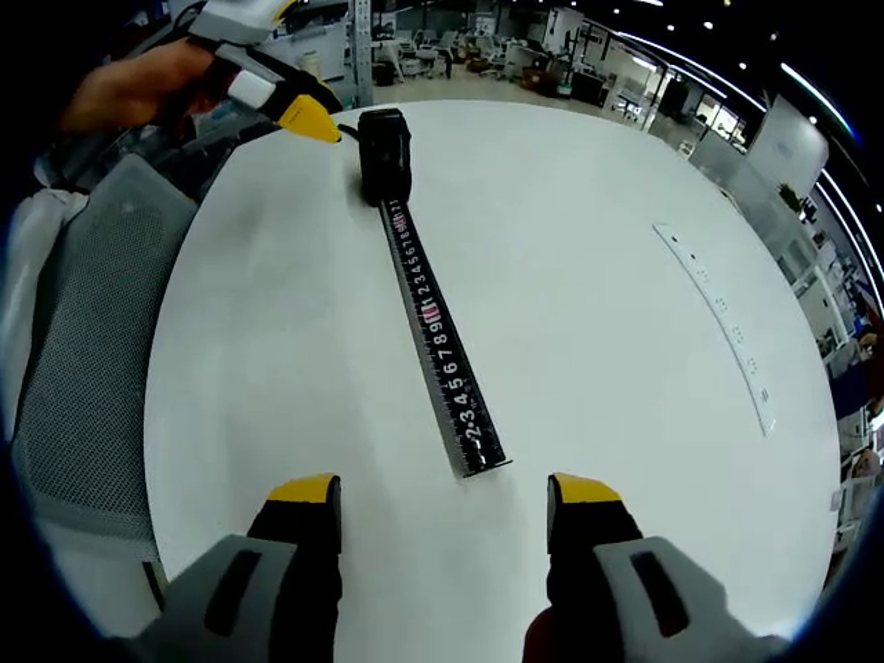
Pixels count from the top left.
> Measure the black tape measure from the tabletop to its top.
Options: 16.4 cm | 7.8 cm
7.8 cm
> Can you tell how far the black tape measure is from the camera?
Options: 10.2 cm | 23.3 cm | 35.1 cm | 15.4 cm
15.4 cm
